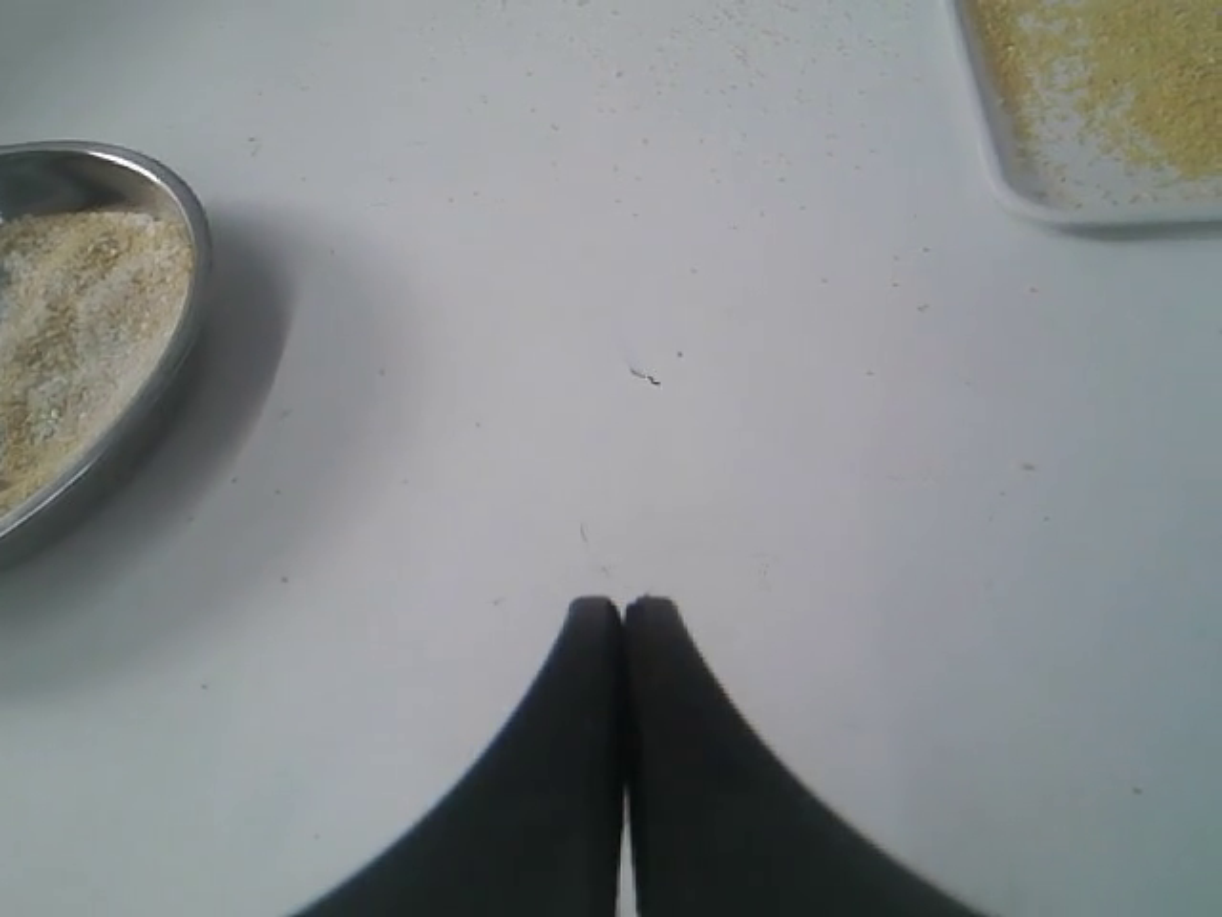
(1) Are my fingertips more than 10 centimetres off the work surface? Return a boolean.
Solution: True.
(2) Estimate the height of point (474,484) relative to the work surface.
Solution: About 0.0 centimetres.
